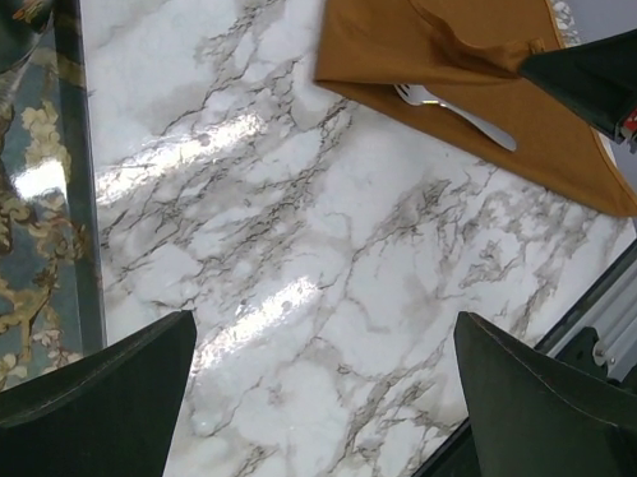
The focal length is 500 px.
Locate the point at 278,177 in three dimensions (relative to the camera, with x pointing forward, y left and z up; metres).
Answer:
(0.376, 0.029, 0.045)

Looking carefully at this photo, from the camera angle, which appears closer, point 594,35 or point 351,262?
point 351,262

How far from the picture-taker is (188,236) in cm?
33.8

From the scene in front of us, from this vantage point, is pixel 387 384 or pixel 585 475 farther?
pixel 387 384

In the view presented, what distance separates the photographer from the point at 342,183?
15.95 inches

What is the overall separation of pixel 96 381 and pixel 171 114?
0.272m

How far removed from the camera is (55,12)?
0.977 ft

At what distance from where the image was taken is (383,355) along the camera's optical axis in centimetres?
41.7

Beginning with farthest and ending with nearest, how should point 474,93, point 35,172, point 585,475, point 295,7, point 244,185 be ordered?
point 474,93 > point 295,7 > point 244,185 > point 35,172 > point 585,475

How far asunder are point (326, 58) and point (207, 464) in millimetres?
311

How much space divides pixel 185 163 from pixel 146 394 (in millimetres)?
246

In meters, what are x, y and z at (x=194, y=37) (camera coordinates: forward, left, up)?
(0.349, 0.084, 0.136)

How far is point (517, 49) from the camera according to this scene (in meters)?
0.353

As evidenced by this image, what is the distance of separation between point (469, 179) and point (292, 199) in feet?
0.648

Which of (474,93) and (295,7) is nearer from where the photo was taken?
(295,7)

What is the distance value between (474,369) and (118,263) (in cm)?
24.9

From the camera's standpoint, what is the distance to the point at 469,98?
48.4 centimetres

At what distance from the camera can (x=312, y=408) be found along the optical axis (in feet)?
1.242

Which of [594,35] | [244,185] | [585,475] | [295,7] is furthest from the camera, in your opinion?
[594,35]

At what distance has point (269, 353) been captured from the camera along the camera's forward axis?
14.31 inches

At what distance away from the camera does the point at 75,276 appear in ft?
0.972

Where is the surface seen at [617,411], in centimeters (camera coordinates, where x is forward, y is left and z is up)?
(7.2, -4.6, -2.6)

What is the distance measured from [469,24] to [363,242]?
0.257m
